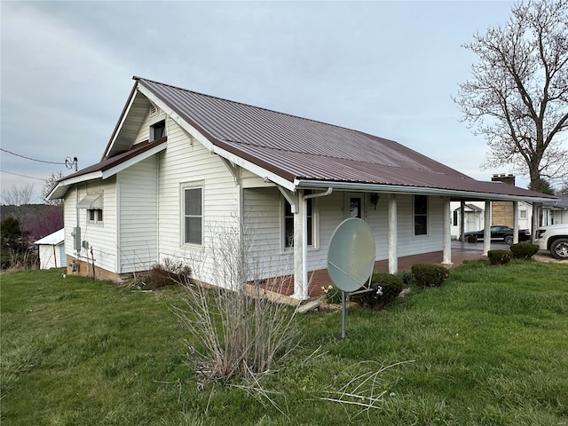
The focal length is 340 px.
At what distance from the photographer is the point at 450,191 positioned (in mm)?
8602

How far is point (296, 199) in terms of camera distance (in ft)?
19.3

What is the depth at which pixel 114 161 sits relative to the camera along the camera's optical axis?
8.97m

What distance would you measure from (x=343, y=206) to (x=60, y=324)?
7.01 metres

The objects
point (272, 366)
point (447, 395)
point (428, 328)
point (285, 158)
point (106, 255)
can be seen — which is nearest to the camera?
point (447, 395)

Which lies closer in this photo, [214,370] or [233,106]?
[214,370]

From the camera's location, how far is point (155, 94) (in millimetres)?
8961

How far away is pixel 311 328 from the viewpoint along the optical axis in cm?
492

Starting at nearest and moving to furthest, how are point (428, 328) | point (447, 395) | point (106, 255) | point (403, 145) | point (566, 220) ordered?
point (447, 395)
point (428, 328)
point (106, 255)
point (403, 145)
point (566, 220)

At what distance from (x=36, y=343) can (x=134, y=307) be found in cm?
191

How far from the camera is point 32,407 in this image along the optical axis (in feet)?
10.8

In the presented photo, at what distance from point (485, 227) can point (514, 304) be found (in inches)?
273

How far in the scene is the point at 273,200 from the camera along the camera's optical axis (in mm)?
7848

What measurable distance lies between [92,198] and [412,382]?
10.4m

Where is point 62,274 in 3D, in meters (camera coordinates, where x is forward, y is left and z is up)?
(13.41, 8.86, -2.47)

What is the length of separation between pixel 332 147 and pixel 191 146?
440 centimetres

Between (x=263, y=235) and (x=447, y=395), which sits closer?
(x=447, y=395)

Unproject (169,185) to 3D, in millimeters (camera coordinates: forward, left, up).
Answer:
(9484, 3252, 766)

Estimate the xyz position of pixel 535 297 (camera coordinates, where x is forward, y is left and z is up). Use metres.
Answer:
(5.90, -4.43, -1.49)

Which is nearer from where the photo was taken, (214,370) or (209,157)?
(214,370)

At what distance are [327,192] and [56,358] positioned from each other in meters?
4.46

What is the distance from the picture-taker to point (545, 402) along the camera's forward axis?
288 centimetres

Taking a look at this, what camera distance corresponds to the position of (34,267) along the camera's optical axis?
74.3 ft
